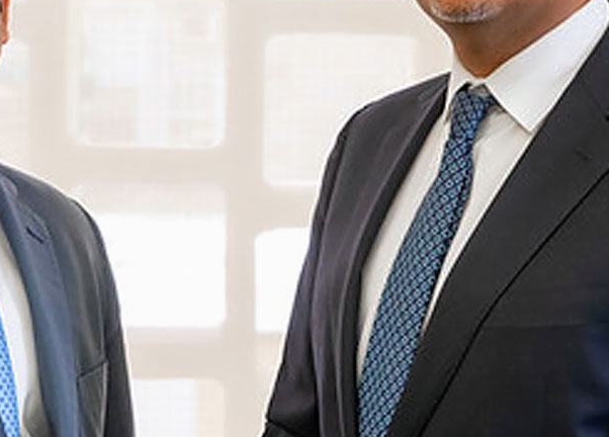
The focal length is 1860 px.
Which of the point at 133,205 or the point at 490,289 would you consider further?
the point at 133,205

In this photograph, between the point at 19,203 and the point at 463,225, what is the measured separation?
22.1 inches

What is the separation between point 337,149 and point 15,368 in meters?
0.62

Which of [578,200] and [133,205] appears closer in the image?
[578,200]

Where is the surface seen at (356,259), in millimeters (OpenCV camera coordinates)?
(65, 51, 2321)

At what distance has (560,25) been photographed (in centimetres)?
225

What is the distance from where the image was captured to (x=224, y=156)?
3275 millimetres

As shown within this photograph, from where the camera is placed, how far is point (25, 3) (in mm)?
3214

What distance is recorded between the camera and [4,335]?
2170 millimetres

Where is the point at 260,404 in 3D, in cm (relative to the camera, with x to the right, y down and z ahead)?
(-8, 33, 332)

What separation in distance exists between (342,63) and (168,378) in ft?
2.10

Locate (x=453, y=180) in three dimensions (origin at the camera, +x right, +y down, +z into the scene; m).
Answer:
(0.18, -0.05, 2.25)

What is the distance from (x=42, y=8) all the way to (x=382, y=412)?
1.30 m

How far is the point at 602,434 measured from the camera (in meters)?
2.06

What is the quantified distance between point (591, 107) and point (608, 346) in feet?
0.96

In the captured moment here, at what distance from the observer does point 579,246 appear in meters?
2.08

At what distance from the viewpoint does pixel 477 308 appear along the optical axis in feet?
6.91

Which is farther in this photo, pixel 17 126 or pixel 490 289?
pixel 17 126

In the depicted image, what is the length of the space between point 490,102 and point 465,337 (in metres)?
0.33

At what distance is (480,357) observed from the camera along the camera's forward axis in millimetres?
2099

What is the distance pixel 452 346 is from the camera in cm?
211
